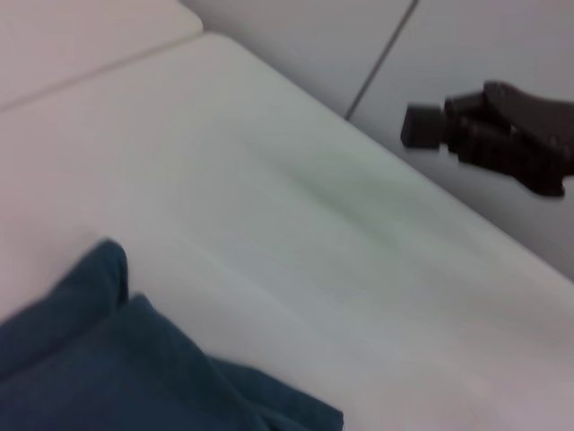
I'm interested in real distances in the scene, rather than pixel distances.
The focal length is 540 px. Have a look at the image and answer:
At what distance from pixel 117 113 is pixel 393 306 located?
0.274m

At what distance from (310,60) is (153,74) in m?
0.176

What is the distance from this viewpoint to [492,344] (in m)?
0.448

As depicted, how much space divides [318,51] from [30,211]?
351mm

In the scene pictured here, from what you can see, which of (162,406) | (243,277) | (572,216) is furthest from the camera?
(572,216)

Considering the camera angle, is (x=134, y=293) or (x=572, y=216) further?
(x=572, y=216)

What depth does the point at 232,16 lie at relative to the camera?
2.021 feet

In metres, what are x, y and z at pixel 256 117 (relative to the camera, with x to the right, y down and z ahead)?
(-0.024, -0.099, 0.533)

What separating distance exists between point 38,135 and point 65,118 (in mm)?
29

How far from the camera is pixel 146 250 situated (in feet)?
1.225

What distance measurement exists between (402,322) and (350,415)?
9.9cm

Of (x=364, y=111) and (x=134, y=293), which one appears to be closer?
(x=134, y=293)

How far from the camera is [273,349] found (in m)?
0.360

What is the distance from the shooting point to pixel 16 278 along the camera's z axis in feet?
1.058

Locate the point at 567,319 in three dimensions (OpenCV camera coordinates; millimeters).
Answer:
(265, 94, 512)

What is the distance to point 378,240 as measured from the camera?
0.479 meters

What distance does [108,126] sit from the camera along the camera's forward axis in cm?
44.1

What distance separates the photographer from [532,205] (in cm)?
56.4

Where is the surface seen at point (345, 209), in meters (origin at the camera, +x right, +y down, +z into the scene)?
(0.058, -0.008, 0.491)

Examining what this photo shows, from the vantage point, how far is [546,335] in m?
0.484

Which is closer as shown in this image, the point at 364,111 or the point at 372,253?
the point at 372,253

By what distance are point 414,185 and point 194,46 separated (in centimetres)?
27.1

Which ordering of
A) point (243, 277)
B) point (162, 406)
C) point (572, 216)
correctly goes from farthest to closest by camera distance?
point (572, 216), point (243, 277), point (162, 406)
